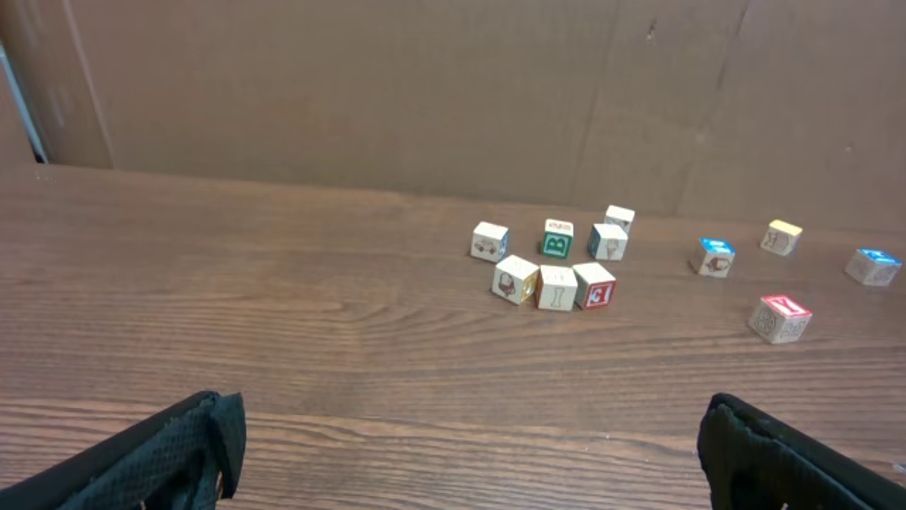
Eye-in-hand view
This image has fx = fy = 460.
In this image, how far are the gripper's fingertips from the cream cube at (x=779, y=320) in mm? about 406 millimetres
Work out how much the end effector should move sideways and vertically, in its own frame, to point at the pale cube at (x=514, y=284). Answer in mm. right 52 millimetres, down 128 millimetres
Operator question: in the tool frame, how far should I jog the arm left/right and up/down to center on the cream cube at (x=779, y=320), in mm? right 277 millimetres, down 148 millimetres
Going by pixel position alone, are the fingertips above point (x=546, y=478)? yes
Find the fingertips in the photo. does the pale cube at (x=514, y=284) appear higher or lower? higher
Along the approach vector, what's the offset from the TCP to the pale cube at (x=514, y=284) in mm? about 284 millimetres
